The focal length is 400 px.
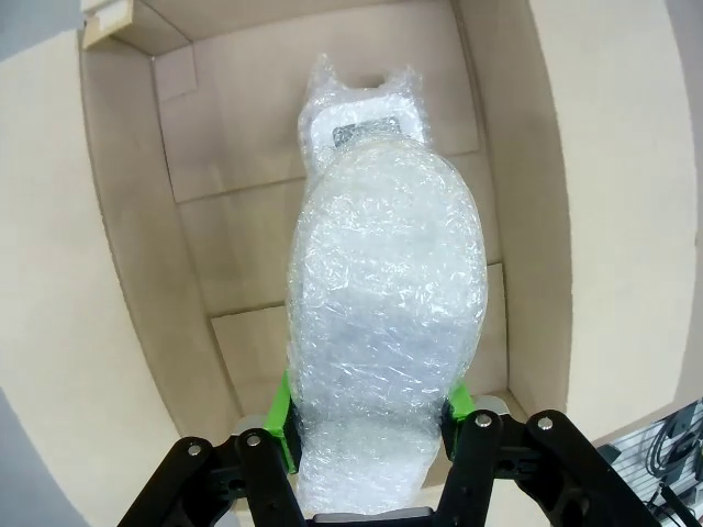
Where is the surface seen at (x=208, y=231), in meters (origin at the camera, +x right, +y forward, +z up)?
(-0.111, 0.297, 0.028)

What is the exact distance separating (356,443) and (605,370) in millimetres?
198

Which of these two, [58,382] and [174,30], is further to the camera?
[174,30]

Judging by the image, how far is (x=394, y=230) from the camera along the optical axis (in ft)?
0.334

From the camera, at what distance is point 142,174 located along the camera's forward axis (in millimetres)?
240

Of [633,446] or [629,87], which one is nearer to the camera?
[629,87]

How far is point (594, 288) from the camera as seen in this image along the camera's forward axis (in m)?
0.207

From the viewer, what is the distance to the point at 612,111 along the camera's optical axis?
0.180m

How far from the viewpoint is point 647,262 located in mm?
204

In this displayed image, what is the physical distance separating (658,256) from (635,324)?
4.8 cm

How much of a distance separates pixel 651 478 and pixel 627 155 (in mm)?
841

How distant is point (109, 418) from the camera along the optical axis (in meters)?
0.214

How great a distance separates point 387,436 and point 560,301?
159 mm

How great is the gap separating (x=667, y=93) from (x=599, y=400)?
21.2 cm

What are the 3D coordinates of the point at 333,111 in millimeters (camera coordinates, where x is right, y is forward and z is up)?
(-10, 228, 94)

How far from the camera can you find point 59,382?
200 mm

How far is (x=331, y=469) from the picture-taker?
13.0cm

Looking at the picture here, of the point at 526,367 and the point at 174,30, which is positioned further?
the point at 526,367

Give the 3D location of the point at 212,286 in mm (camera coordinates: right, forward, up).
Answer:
(-111, 309, -15)

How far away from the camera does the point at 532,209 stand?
0.238m

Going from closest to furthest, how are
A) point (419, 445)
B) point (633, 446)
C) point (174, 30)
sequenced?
1. point (419, 445)
2. point (174, 30)
3. point (633, 446)

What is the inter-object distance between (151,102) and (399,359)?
0.271 m

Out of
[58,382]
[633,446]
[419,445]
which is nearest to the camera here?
[419,445]
